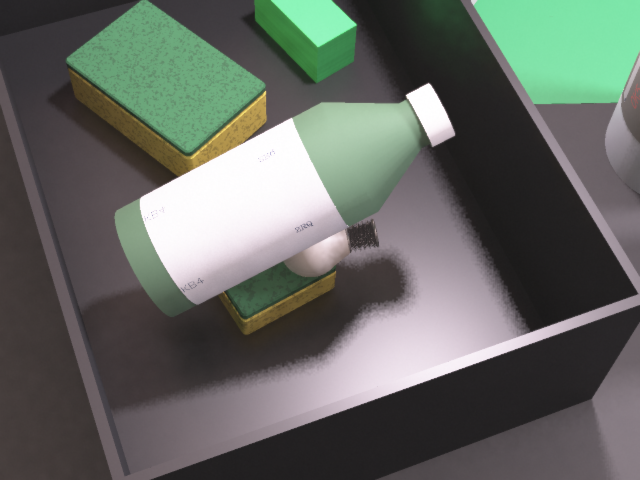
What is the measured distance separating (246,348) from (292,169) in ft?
0.433

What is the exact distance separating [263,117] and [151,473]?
29.5 centimetres

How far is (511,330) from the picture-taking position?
2.055ft

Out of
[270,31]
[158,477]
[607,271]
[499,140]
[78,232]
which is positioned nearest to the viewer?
[158,477]

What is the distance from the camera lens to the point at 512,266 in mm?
648

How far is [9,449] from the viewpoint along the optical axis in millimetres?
585

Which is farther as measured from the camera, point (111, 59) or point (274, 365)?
point (111, 59)

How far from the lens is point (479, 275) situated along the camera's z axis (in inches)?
25.38

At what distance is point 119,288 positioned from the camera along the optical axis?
24.95 inches

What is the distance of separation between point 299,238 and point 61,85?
25.2 cm

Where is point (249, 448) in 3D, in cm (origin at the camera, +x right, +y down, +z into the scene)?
(-3.1, 9.1, 46.9)

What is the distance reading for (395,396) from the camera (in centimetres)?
48.3

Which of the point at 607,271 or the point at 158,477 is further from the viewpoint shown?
the point at 607,271

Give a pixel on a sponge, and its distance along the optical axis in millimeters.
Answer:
[167,89], 663 millimeters

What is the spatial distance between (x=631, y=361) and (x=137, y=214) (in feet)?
0.966

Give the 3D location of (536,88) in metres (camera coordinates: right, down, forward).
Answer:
(0.145, -0.102, 0.723)

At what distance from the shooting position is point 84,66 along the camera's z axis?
26.40 inches

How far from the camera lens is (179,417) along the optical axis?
594 millimetres
